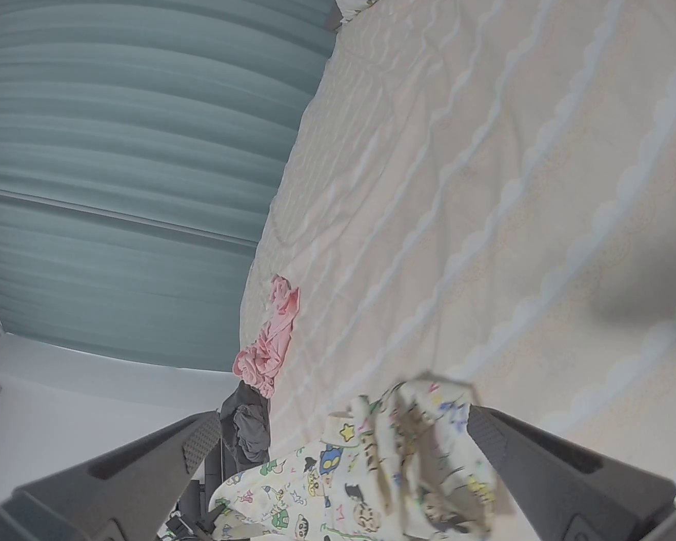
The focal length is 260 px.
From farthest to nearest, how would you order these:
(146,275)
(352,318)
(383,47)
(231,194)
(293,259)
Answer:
(146,275), (231,194), (293,259), (383,47), (352,318)

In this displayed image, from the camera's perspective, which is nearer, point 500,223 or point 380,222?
point 500,223

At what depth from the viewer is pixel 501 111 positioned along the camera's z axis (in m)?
0.207

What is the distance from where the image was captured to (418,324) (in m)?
0.266

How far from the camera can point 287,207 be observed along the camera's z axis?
0.947m

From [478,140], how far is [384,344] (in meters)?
0.246

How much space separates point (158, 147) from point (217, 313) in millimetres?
1305

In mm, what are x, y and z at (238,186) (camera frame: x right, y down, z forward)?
(-574, -488, 1447)

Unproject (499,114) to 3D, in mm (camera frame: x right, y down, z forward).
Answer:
(154, -150, 209)

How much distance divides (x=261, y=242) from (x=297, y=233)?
61.6 centimetres

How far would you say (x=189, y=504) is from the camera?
1480mm

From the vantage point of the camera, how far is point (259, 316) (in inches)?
39.99

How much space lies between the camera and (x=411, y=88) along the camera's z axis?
0.347 meters

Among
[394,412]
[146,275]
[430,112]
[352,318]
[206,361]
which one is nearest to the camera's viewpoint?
[394,412]

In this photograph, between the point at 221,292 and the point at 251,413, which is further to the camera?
the point at 221,292

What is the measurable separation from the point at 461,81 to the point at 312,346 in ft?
1.577

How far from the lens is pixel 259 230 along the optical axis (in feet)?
5.465

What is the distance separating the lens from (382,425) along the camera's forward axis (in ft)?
0.746

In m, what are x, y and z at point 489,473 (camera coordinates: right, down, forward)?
(0.112, 0.148, 0.148)

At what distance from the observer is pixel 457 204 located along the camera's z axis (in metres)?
0.248

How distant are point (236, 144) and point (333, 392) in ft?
4.496

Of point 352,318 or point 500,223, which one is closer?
point 500,223

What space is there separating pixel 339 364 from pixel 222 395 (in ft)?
8.353
